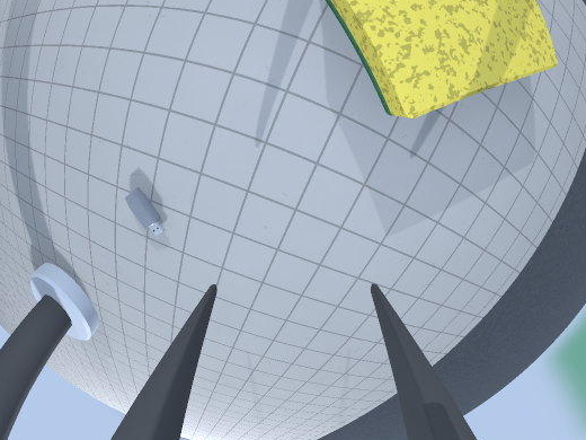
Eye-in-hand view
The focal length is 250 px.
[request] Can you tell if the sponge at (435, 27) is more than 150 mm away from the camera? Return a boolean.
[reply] False
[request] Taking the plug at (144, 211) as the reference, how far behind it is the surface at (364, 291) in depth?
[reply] 29 mm.
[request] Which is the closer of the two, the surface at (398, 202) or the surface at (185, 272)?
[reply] The surface at (398, 202).
